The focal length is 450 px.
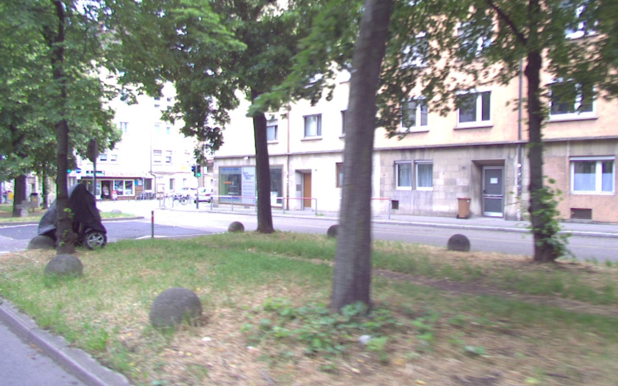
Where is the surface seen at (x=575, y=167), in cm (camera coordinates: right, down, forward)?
(993, -92, 1612)

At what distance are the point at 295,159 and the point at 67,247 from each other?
61.1 ft

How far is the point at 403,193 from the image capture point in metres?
21.5

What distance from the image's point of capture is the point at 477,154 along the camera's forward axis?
18.6 meters

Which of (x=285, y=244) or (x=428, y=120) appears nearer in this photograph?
(x=285, y=244)

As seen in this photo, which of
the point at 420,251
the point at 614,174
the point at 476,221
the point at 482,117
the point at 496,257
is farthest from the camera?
the point at 482,117

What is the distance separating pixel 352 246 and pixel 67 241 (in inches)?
217

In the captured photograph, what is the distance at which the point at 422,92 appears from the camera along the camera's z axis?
836 cm

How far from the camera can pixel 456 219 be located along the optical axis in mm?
18735

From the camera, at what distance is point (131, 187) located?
55373 millimetres

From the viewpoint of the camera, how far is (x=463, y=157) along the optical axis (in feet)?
62.8

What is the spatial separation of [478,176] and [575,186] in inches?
155

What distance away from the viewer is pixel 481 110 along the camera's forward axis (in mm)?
18737

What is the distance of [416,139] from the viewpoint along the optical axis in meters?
20.9

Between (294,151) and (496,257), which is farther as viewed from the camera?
(294,151)

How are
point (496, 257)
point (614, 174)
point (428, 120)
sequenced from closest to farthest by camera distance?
1. point (496, 257)
2. point (614, 174)
3. point (428, 120)

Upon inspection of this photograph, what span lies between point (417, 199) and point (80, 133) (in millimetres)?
16921

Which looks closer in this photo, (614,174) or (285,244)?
(285,244)

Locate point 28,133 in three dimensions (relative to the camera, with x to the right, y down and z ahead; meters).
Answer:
(-12.35, -2.60, 21.26)

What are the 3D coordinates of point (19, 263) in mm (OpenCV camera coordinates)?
(-4921, 1173, 8283)

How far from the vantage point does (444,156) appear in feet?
65.0

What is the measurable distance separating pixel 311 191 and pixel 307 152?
2.43 meters

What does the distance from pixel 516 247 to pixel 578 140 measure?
754 cm
